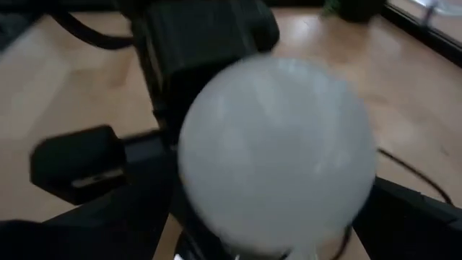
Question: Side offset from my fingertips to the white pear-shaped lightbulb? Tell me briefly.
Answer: My estimate is 0.2 centimetres to the right.

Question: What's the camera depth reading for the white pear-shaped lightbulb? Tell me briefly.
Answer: Maybe 6.6 centimetres.

